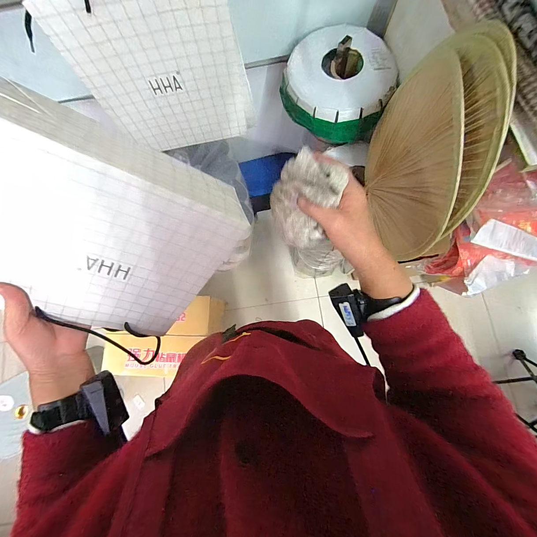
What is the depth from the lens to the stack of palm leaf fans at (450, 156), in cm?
45.3
